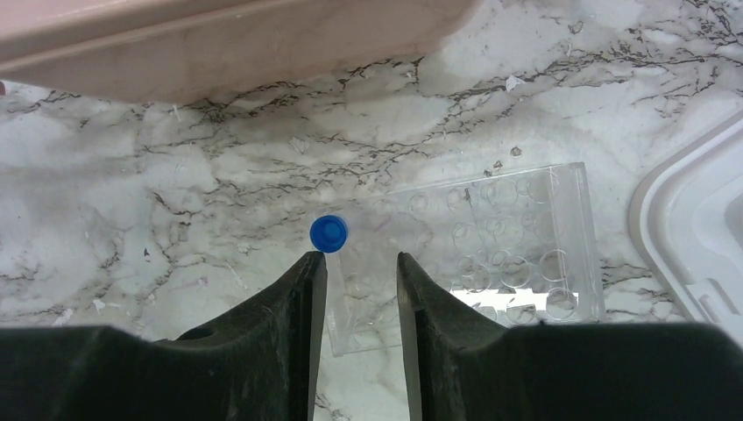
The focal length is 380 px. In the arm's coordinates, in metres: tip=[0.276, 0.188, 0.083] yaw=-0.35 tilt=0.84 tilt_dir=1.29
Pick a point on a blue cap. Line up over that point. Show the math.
Blue cap: pixel (329, 231)
Where the gripper would land: (375, 242)
Offset right in the picture ≈ -0.008 m
Offset up in the picture ≈ 0.013 m
Picture right, in the arm's axes = (cos(yaw), sin(yaw)) = (cos(-0.35), sin(-0.35)) = (0.939, -0.343)
Picture up, in the arm's axes = (-sin(yaw), cos(yaw)) = (0.343, 0.939)
Move = offset right × picture right + offset up × picture up = -0.008 × (0.939, -0.343) + 0.013 × (0.343, 0.939) = (-0.003, 0.015) m
Target = tip + move = (0.276, 0.188) + (-0.003, 0.015) = (0.273, 0.203) m
Distance to move = √((-0.003)² + 0.015²) = 0.015 m
Already lined up (within 0.02 m)? 0.015 < 0.02, so yes
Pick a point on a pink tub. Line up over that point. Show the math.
Pink tub: pixel (187, 48)
Where the gripper would land: (375, 242)
Offset right in the picture ≈ -0.045 m
Offset up in the picture ≈ 0.069 m
Picture right, in the arm's axes = (cos(yaw), sin(yaw)) = (cos(-0.35), sin(-0.35)) = (0.939, -0.343)
Picture up, in the arm's axes = (-sin(yaw), cos(yaw)) = (0.343, 0.939)
Move = offset right × picture right + offset up × picture up = -0.045 × (0.939, -0.343) + 0.069 × (0.343, 0.939) = (-0.019, 0.080) m
Target = tip + move = (0.276, 0.188) + (-0.019, 0.080) = (0.257, 0.268) m
Distance to move = √((-0.019)² + 0.080²) = 0.082 m
Already lined up (within 0.02 m)? 0.082 ≥ 0.02, so no
